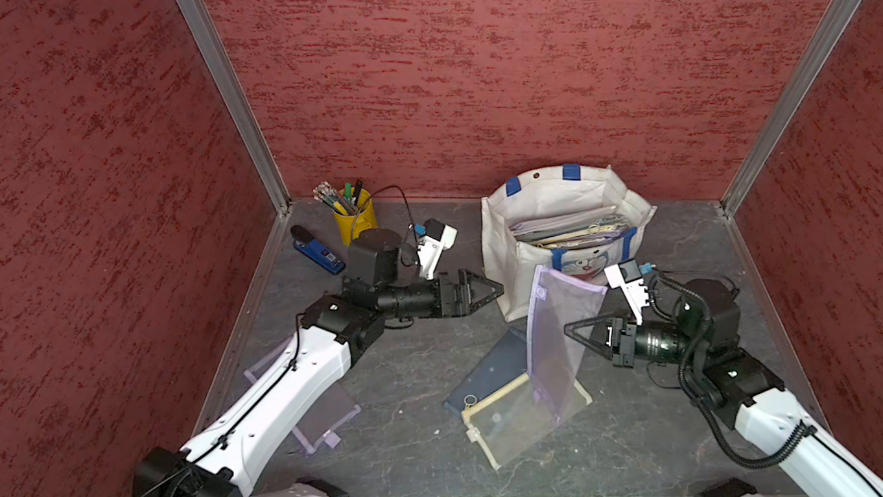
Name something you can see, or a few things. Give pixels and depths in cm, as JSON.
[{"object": "pens in cup", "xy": [344, 202], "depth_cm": 105.0}, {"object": "blue stapler", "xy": [303, 241], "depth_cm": 109.1}]
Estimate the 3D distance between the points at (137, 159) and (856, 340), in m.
1.278
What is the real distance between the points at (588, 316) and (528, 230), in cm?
30.0
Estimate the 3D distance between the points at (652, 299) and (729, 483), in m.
0.301
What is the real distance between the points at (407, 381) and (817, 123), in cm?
97.9
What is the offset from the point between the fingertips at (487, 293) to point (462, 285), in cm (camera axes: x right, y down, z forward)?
-3.5, -2.1, -9.2
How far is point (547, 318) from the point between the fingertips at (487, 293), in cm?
10.2
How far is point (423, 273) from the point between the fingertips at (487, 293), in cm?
11.1
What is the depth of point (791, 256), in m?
1.036
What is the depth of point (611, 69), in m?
0.972
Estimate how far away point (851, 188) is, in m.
0.867
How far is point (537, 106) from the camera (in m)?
1.036
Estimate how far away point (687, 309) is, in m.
0.586
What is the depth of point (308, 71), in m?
0.977
